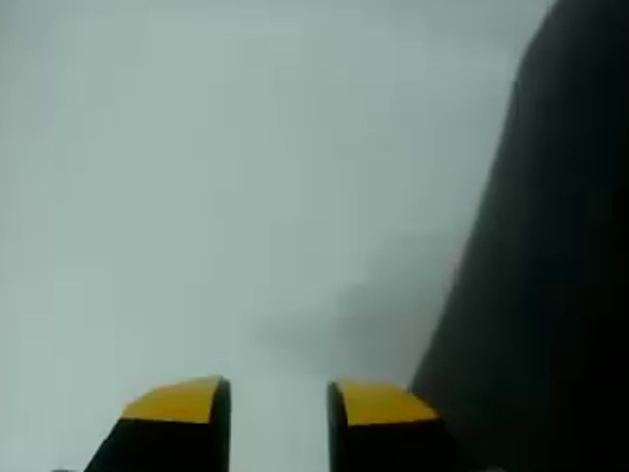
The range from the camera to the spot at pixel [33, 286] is 0.792m.
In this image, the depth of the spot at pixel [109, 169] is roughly 0.700m.
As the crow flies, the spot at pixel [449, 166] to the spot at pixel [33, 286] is 0.902m.
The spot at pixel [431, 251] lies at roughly 0.578m from the camera.
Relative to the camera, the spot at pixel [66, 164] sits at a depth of 0.728m.
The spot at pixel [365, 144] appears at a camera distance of 0.582m.
